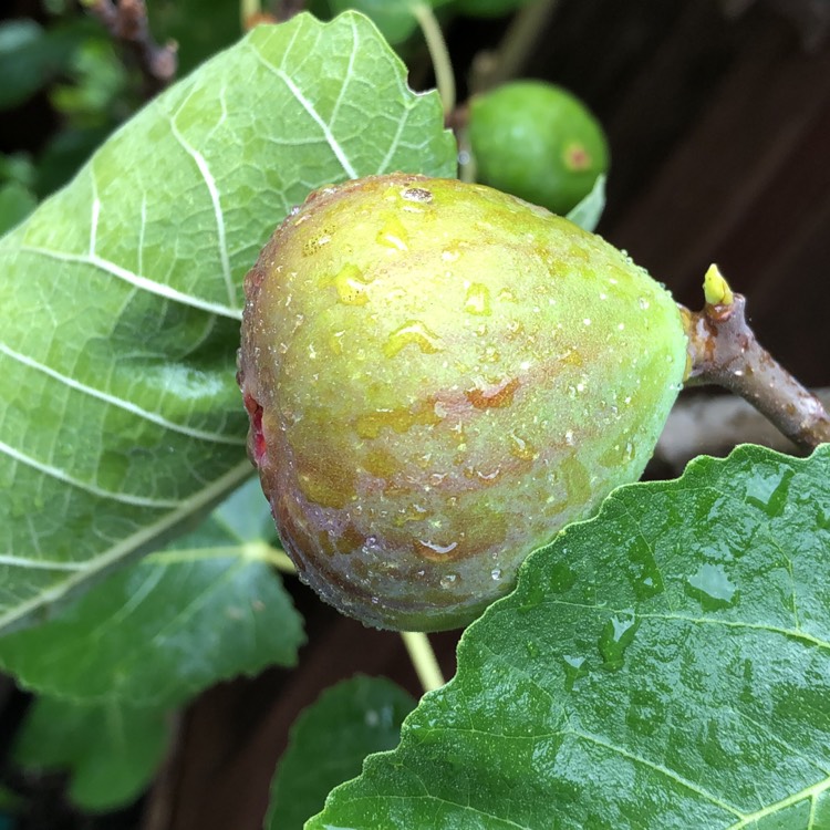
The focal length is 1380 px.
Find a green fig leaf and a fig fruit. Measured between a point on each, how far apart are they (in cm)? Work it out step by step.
Green fig leaf: pixel (94, 748), depth ≈ 38.2 cm
Fig fruit: pixel (445, 390), depth ≈ 14.0 cm
Gap across the image ≈ 13.2 cm
Depth gap = 38.2 − 14.0 = 24.2 cm
Total distance = √(gap across the image² + depth gap²) = √(13.2² + 24.2²) = 27.6 cm
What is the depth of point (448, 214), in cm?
14.6
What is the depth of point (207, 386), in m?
0.19
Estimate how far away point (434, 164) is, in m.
0.18
